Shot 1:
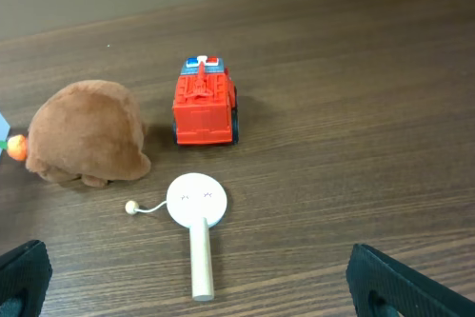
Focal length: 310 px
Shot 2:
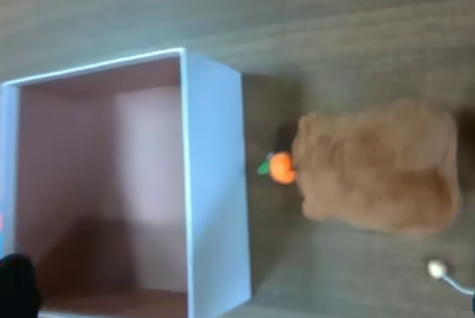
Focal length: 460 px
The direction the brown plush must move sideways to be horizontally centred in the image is left.
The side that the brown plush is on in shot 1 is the left.
